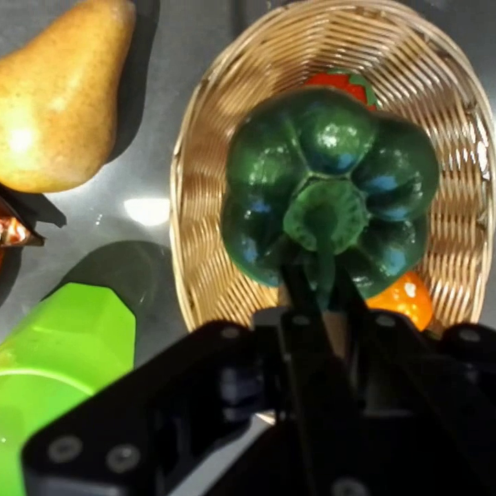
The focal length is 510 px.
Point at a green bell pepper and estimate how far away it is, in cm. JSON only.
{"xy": [333, 167], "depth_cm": 17.4}
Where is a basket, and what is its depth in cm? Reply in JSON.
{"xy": [367, 36], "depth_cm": 23.2}
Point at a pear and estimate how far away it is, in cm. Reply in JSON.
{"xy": [36, 118], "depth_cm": 21.9}
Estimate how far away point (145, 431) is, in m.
0.090
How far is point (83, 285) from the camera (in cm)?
31.0
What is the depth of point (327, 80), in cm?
24.7
